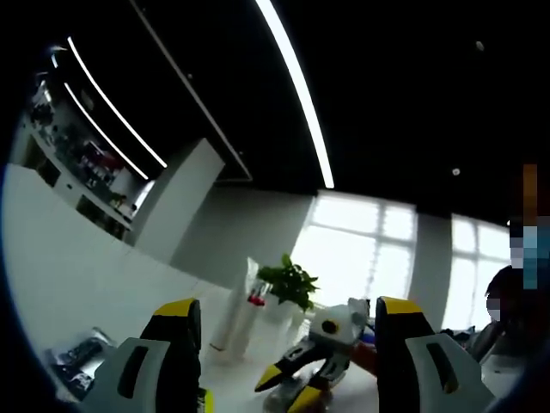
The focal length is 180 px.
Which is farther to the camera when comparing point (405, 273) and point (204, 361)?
point (405, 273)

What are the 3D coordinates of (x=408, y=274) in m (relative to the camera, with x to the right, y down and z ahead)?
(1.724, 0.799, 2.019)

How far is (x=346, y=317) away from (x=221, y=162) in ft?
11.424

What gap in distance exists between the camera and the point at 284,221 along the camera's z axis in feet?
10.209

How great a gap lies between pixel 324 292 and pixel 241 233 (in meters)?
1.775

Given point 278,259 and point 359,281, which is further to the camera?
point 278,259

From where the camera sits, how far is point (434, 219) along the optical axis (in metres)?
2.211

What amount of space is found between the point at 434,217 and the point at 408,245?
73.8 cm

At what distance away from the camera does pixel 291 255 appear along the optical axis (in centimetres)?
273.5

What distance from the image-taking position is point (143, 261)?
0.618 meters

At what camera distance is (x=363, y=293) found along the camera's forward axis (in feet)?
7.019

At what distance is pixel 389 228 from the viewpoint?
8.063ft

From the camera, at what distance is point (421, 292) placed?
1.809 meters

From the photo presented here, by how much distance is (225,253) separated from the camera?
3.152 metres

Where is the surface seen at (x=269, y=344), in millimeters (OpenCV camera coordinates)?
(-42, 358, 424)

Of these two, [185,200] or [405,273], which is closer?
[405,273]

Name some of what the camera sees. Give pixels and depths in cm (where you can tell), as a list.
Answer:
- potted plant [296, 280]: 97.4 cm
- white tube [245, 306]

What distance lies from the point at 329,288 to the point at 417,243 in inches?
58.48
